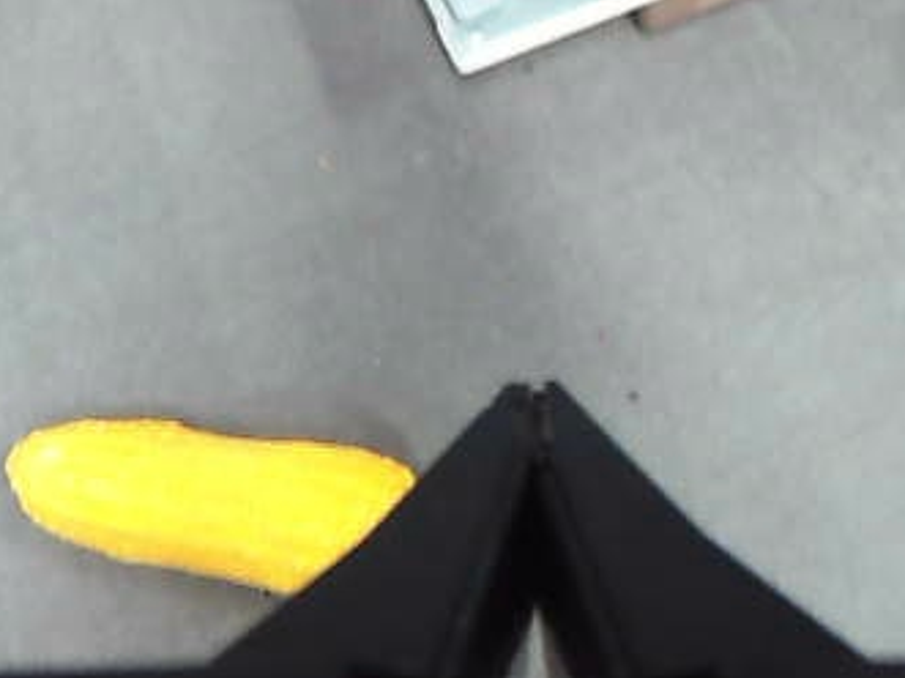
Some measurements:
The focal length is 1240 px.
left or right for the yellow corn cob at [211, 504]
Easy: left.
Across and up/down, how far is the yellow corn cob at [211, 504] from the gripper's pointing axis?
In gripper coordinates, pointing the fingers straight at the yellow corn cob at [211, 504] calls for a shift of 3.7 in to the left and 5.8 in down.
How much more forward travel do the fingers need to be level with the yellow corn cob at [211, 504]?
The yellow corn cob at [211, 504] is 8.0 in ahead.
